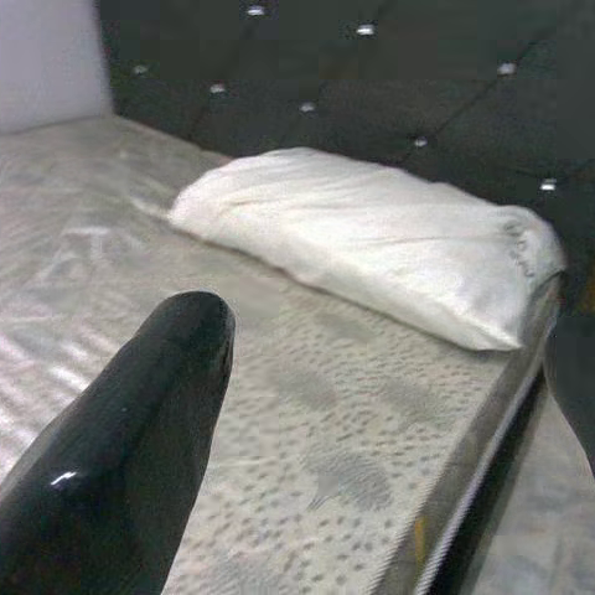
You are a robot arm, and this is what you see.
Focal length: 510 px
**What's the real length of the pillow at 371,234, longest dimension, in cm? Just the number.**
61.0

